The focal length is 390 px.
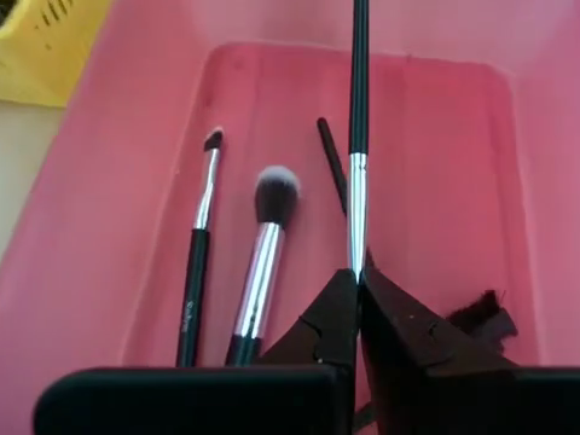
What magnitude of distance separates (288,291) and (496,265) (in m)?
0.09

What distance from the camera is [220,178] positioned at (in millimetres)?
191

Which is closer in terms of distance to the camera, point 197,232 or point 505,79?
point 197,232

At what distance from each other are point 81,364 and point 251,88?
149 millimetres

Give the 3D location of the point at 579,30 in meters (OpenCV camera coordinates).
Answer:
(0.123, -0.080, 0.155)

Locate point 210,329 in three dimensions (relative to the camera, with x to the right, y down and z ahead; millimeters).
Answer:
(-32, 46, 162)

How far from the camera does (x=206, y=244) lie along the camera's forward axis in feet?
0.57

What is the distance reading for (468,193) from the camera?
180mm

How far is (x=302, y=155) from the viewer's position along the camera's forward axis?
19.3cm

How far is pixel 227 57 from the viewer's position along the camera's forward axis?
22.2 centimetres

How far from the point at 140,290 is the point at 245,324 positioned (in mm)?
49

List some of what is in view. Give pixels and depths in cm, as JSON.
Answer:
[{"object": "thin black-handled paintbrush", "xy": [358, 83], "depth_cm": 11.6}]

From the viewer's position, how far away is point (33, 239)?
115 millimetres

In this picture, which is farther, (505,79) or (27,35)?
(505,79)

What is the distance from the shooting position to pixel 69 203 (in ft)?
0.42

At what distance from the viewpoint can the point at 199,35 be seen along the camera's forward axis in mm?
212
